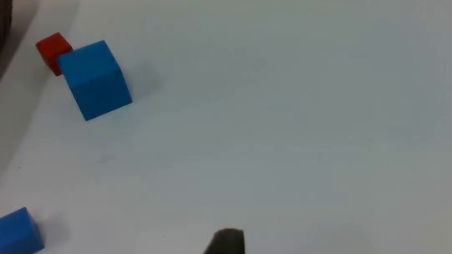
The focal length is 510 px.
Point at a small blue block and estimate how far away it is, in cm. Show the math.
Pixel: (89, 68)
Endpoints: (81, 48), (108, 111)
Span in the image = sqrt((108 - 81)**2 + (111 - 48)**2) = 69 px
True span ~ 6.7 cm
Distance = focal length * true span / span in the image = 510 * 6.7 / 69 = 49.5 cm
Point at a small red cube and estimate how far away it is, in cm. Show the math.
Pixel: (54, 45)
Endpoints: (45, 61), (67, 42)
Span in the image = sqrt((67 - 45)**2 + (61 - 42)**2) = 29 px
True span ~ 3.0 cm
Distance = focal length * true span / span in the image = 510 * 3.0 / 29 = 52.8 cm
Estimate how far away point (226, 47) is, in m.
0.58
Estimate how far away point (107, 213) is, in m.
0.44
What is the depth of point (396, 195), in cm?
44.6
